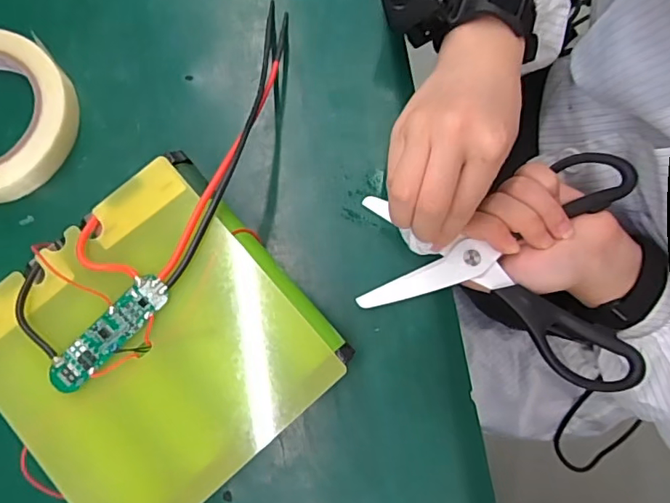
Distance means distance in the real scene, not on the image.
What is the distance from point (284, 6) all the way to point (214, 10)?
0.161 feet

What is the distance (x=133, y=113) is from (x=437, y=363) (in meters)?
0.260

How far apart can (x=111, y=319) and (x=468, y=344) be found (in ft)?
1.055

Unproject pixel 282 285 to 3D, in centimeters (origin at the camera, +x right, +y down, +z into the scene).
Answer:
(-2.6, 1.7, 25.8)

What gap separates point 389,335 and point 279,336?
91mm

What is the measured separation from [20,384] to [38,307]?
37mm

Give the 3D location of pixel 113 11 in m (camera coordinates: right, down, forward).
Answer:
(-0.154, -0.167, 0.360)

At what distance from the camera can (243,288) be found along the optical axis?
0.831ft

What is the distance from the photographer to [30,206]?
0.339 meters

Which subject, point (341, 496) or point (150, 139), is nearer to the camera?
point (341, 496)

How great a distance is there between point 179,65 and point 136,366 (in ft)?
0.697

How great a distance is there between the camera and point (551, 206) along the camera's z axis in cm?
31.3

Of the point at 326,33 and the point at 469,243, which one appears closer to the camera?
the point at 469,243

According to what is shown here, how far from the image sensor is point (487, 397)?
477 millimetres

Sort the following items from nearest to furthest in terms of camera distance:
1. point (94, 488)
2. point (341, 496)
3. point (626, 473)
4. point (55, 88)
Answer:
point (94, 488), point (341, 496), point (55, 88), point (626, 473)

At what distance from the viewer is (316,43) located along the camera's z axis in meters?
0.356

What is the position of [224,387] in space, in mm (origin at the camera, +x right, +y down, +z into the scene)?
(-53, 65, 247)

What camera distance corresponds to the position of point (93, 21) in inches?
14.16

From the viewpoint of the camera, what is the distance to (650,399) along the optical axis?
34.4 centimetres

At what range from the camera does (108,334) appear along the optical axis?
246mm

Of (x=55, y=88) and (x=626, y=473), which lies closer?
(x=55, y=88)

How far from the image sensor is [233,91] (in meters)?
0.351

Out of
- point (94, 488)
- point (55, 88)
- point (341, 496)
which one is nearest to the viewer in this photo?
point (94, 488)
